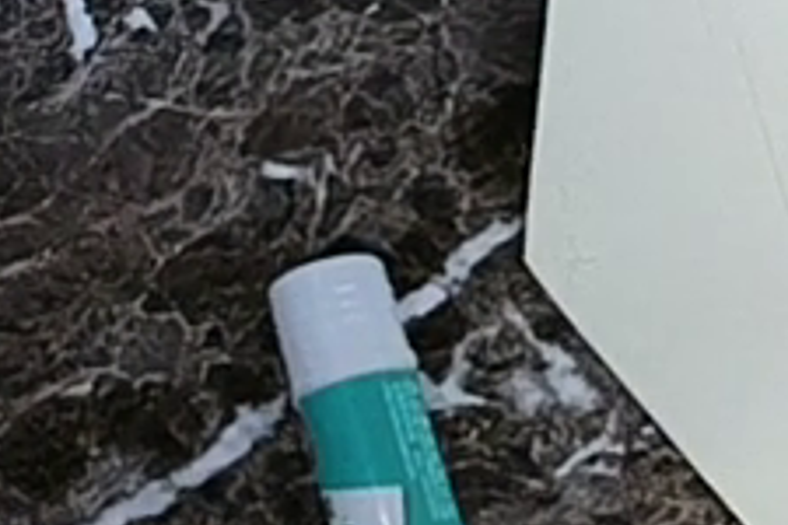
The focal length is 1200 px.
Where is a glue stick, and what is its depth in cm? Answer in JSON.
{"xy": [397, 523], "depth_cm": 20.0}
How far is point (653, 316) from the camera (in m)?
0.246
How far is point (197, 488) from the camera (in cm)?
21.8
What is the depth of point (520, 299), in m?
0.248
